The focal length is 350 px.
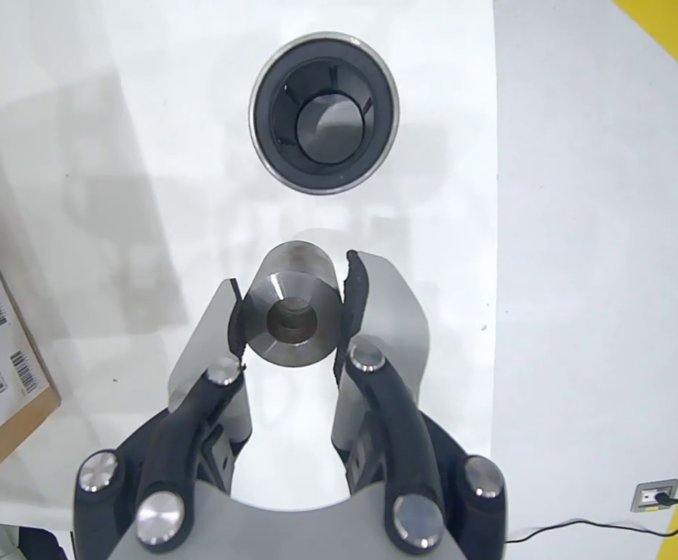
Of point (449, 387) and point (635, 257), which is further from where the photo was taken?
point (635, 257)

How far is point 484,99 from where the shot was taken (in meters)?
0.17

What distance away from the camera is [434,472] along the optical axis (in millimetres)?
67

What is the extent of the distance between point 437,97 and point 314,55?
3.37 inches

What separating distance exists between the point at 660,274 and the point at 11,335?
44.76 inches

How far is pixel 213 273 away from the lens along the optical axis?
210 mm

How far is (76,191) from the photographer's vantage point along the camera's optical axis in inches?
7.62

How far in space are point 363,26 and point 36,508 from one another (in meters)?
0.52

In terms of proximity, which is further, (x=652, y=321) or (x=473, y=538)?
(x=652, y=321)

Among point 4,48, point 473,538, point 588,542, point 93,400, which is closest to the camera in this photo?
point 473,538

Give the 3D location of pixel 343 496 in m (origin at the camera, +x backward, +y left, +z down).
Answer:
(-0.279, -0.003, 0.181)

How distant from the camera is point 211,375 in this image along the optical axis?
0.277 feet

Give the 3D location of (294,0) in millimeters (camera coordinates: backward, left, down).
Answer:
(-156, 21, -133)

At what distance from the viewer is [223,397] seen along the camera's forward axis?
0.08 meters

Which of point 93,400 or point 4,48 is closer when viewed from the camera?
point 4,48

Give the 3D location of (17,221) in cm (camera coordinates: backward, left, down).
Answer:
(-20.2, 21.6, -3.9)

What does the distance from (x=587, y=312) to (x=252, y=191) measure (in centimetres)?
92.0

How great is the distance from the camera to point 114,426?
26.3cm

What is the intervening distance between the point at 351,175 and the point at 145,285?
0.556 ft

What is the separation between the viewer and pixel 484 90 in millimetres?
167

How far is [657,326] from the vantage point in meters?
0.84

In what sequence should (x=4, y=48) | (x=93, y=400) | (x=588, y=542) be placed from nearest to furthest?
1. (x=4, y=48)
2. (x=93, y=400)
3. (x=588, y=542)

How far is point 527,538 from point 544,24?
138.0cm
